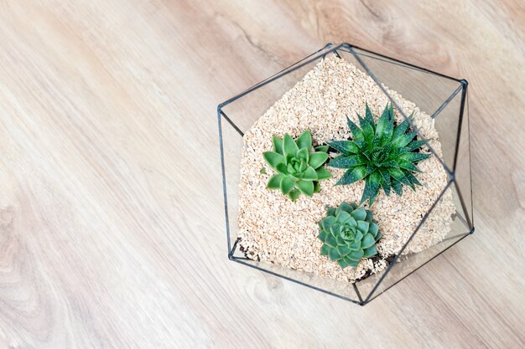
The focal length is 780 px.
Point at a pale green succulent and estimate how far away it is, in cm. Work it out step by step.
Location: (297, 166)
Edges: (287, 133), (304, 194)
Apparent size = √((304 - 287)² + (194 - 133)²) = 63 px
True size ≈ 4.8 cm
Depth = focal length · true size / apparent size = 780 · 4.8 / 63 = 59.4 cm
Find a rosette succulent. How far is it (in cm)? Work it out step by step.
Location: (379, 155)
Edges: (330, 161), (429, 154)
Apparent size = √((429 - 330)² + (161 - 154)²) = 99 px
True size ≈ 7.5 cm
Depth = focal length · true size / apparent size = 780 · 7.5 / 99 = 59.1 cm
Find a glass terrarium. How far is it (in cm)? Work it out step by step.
Location: (391, 84)
Edges: (222, 161), (469, 161)
Apparent size = 469 - 222 = 247 px
True size ≈ 19.0 cm
Depth = focal length · true size / apparent size = 780 · 19.0 / 247 = 60.0 cm
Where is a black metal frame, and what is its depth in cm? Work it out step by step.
Location: (434, 115)
Edges: (222, 173), (469, 143)
Apparent size = √((469 - 222)² + (173 - 143)²) = 249 px
True size ≈ 18.4 cm
Depth = focal length · true size / apparent size = 780 · 18.4 / 249 = 57.6 cm
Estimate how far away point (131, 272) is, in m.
0.65
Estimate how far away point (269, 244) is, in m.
0.62
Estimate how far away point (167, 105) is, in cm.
64.7
